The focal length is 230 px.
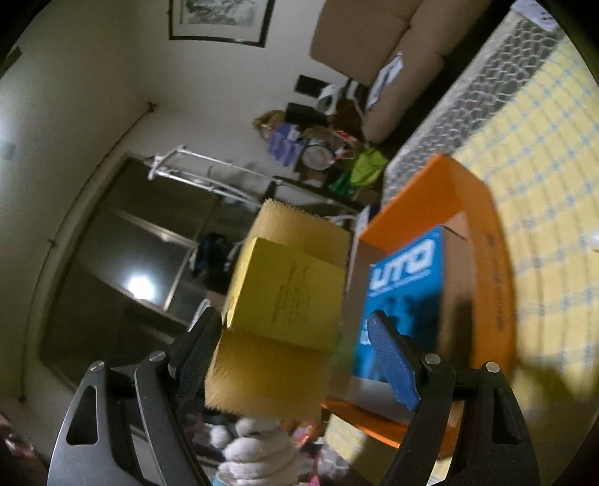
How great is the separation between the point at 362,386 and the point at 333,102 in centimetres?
128.1

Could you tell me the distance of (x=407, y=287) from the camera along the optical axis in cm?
25.7

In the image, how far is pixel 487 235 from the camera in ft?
0.545

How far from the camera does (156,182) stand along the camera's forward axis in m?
1.721

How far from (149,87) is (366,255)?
2.776 m

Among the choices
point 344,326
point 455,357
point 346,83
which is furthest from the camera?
point 346,83

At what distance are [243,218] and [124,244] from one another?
40.56 inches

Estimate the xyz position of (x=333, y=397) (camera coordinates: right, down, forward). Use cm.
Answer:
(5.9, 23.0, 29.5)

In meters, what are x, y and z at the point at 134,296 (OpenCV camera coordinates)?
(-1.198, 0.366, 1.401)

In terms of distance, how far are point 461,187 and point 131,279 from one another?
1915mm

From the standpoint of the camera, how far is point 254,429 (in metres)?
0.158

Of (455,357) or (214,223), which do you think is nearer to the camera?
(455,357)

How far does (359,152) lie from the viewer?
120.5 centimetres

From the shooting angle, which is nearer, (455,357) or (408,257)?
(455,357)

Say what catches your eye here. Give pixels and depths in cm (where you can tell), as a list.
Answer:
- orange box (486,261): 14.8 cm
- yellow checked cloth (542,156)

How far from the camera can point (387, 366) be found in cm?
8.1

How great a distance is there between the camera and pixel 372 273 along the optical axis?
0.363 meters

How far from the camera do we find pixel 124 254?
4.837 feet
